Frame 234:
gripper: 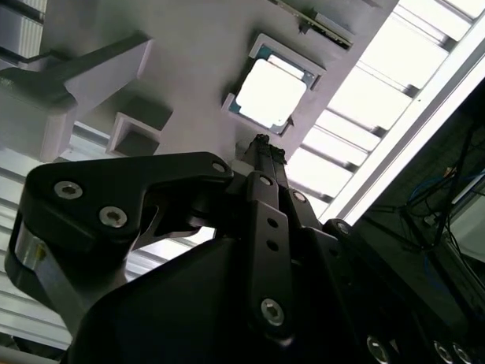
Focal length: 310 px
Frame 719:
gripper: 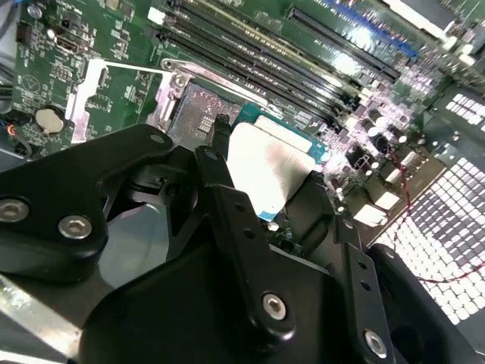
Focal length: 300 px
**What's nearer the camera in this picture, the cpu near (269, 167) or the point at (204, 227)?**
point at (204, 227)

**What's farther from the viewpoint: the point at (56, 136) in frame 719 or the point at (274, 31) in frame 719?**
point at (56, 136) in frame 719

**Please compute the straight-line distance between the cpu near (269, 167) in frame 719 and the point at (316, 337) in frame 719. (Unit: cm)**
8.9

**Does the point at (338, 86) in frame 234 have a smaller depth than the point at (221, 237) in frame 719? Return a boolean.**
False

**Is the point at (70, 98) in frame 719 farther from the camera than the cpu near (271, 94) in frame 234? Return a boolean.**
False

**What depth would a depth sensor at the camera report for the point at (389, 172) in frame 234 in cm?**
29.0

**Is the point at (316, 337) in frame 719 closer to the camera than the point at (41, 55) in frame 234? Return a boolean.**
True

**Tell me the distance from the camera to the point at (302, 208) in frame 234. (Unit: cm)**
12.0

